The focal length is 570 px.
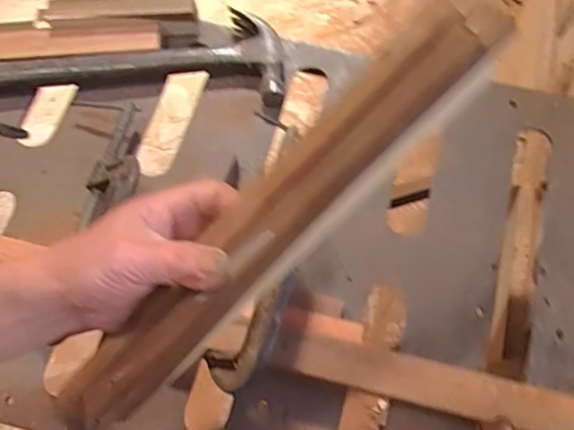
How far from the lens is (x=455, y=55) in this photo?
0.910 feet

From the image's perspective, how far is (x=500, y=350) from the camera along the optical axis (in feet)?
2.685

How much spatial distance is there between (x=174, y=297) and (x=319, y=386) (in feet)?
0.827

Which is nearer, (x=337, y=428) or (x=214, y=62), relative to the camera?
(x=337, y=428)

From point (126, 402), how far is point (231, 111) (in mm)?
398

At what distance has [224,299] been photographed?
342mm

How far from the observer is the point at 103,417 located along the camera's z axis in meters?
0.379

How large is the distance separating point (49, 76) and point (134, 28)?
0.114m

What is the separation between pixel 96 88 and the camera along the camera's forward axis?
27.23 inches

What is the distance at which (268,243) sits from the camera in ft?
1.061

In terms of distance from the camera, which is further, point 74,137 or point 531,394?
point 74,137

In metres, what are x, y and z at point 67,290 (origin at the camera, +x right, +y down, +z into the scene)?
(-0.129, 0.045, 0.340)

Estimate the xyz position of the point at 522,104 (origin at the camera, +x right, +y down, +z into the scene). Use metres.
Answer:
(0.282, -0.133, 0.666)

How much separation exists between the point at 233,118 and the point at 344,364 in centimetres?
32.9

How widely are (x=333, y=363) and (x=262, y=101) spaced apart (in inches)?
12.48

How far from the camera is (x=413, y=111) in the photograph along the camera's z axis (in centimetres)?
29.3

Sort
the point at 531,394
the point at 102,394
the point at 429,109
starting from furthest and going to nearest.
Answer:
the point at 531,394, the point at 102,394, the point at 429,109

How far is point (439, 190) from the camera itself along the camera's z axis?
1.967ft

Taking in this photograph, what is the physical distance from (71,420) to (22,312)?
9.66 inches

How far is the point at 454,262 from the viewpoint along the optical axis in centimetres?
60.3

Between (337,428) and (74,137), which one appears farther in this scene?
(74,137)

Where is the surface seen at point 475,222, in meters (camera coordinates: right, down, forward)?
(0.201, 0.008, 0.594)

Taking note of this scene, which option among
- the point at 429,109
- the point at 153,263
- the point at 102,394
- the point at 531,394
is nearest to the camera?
the point at 429,109
